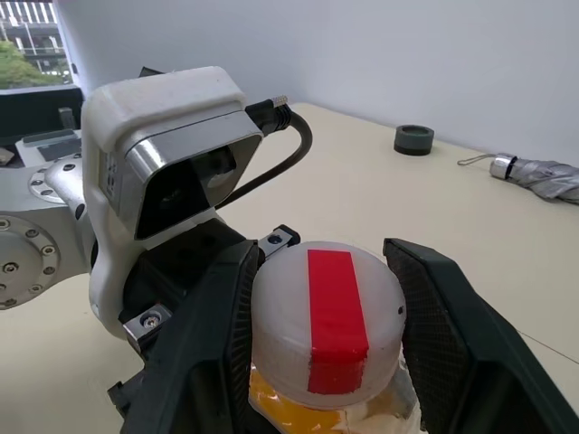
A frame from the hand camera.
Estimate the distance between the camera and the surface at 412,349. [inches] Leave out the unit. 3.1
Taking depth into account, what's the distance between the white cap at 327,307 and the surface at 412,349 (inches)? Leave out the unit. 0.8
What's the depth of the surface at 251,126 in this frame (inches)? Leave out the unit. 4.5
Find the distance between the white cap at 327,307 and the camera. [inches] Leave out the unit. 3.1
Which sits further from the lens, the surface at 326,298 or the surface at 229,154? surface at 229,154
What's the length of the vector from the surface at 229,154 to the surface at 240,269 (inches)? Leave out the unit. 2.1
